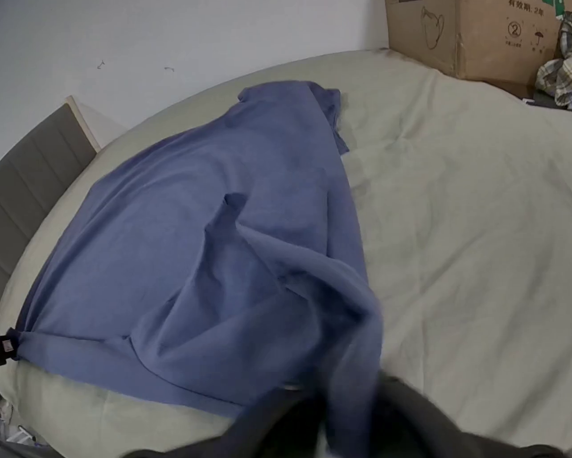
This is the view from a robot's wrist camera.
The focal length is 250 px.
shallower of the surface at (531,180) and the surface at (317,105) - The surface at (531,180)
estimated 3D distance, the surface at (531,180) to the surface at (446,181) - 10.0 centimetres
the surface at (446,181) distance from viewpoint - 19.7 centimetres
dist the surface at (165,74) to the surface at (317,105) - 105.9 centimetres
